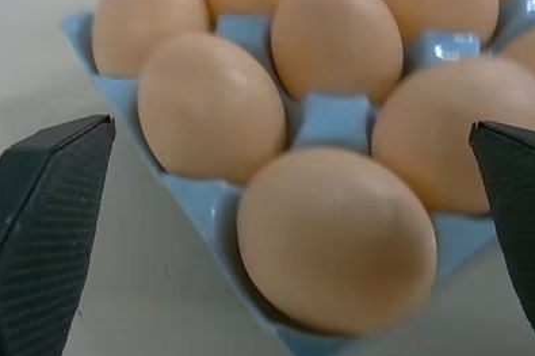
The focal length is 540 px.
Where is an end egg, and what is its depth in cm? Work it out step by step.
Position in the image: (337, 237)
Opposite edges: (238, 223), (437, 258)
Size in the image = √((437 - 238)² + (258 - 223)²) = 202 px
Actual size ≈ 4.3 cm
Distance = focal length · actual size / size in the image = 540 · 4.3 / 202 = 11.5 cm
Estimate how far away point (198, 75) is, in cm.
14.0
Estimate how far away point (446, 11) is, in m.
0.163
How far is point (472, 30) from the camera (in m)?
0.164
